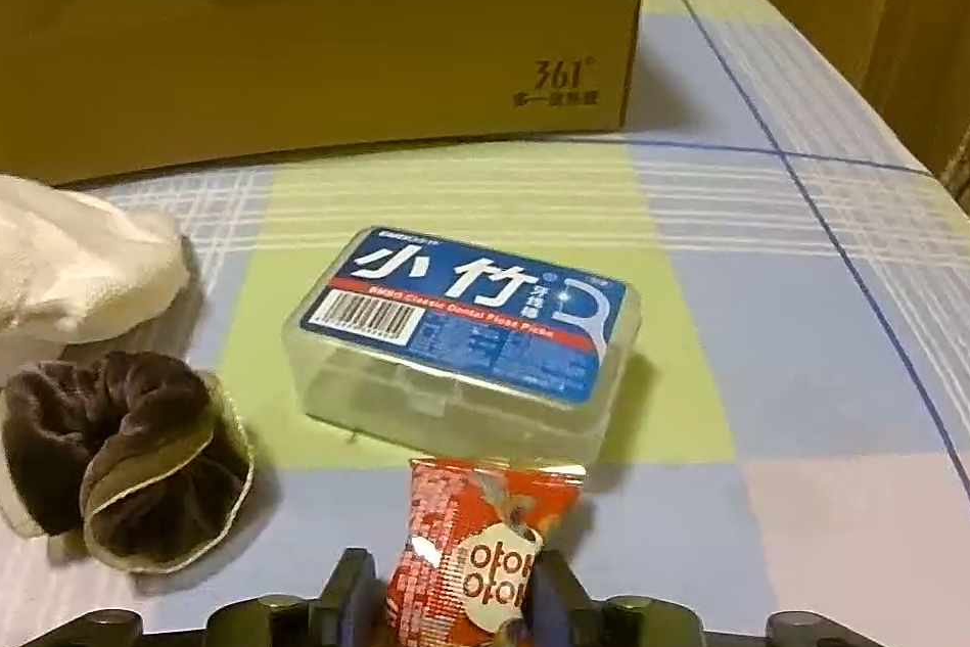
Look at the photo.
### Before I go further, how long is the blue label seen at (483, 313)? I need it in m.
0.075m

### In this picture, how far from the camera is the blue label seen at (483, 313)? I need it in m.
0.193m

